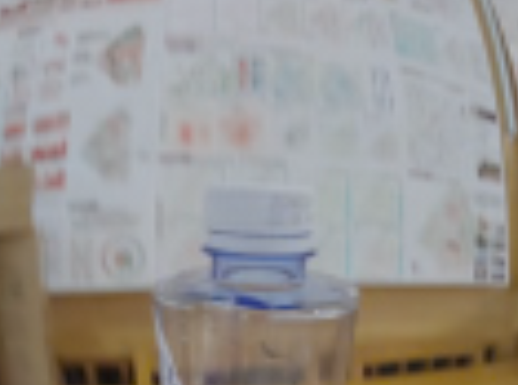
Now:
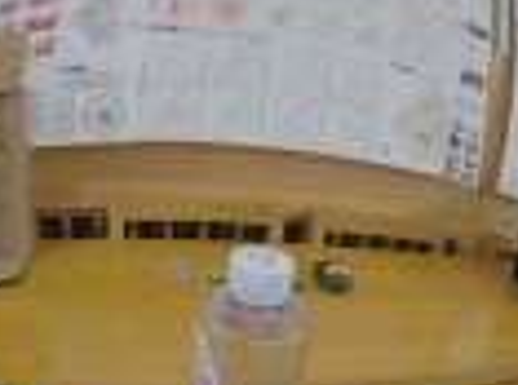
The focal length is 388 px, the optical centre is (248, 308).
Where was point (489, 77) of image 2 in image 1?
[504, 163]
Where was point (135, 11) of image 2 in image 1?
[144, 139]
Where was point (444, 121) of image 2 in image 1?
[469, 223]
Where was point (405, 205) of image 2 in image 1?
[440, 321]
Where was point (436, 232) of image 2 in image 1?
[473, 341]
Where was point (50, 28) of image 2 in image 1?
[59, 159]
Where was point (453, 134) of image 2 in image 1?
[479, 235]
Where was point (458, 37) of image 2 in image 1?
[469, 127]
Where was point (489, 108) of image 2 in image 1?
[508, 197]
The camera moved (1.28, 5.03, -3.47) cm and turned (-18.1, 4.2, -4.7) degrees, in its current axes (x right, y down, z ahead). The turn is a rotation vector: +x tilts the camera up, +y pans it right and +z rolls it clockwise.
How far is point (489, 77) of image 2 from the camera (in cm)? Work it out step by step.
Same point in image 1: (504, 163)
Lens distortion: too large to triangulate
Depth by eye ≈ 70.4 cm
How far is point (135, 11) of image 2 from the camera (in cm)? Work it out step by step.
Same point in image 1: (144, 139)
Lens distortion: too large to triangulate
Depth by eye ≈ 54.9 cm
